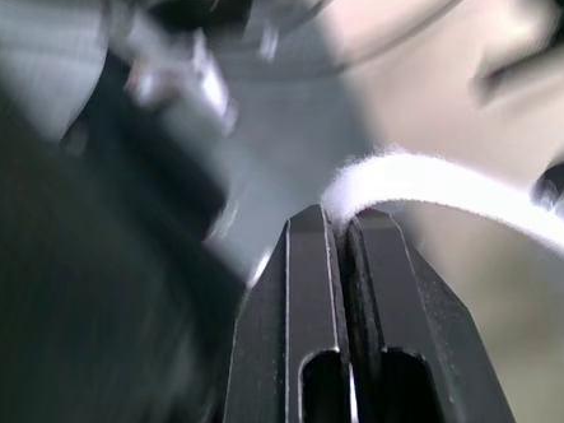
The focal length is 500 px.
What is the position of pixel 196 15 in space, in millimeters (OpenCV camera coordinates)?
(-51, -116, 288)

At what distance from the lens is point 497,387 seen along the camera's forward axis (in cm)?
5.9

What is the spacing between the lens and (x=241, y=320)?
0.067 meters

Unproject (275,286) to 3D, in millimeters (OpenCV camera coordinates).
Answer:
(-1, 11, 71)

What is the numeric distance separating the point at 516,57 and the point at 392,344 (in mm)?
180

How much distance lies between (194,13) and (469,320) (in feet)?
0.878

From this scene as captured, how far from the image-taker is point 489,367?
0.200 ft

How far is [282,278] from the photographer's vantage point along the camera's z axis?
2.86 inches

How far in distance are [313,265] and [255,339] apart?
15mm

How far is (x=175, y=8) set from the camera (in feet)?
0.936

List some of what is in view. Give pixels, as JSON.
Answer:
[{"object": "white band", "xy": [444, 186]}]

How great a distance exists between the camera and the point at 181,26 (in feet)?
0.969

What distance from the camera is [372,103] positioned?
12.10 inches

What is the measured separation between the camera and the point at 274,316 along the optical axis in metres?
0.067
